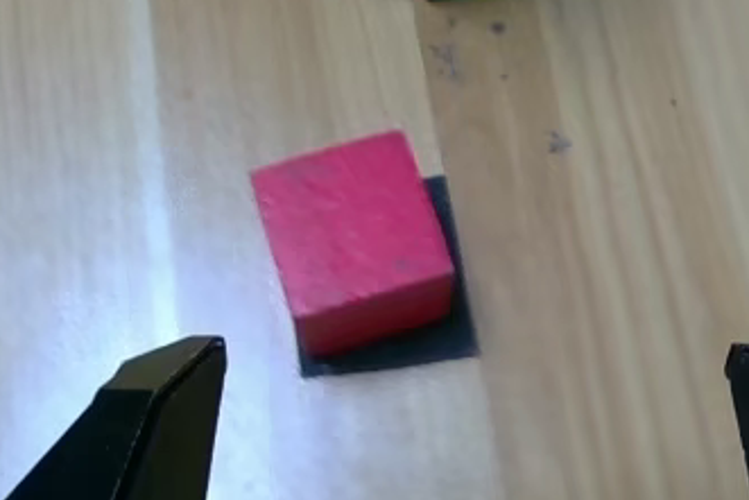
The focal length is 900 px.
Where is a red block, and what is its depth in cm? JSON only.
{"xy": [360, 254], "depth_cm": 21.9}
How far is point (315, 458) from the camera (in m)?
0.242
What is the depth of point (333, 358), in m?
0.251
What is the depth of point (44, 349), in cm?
24.8
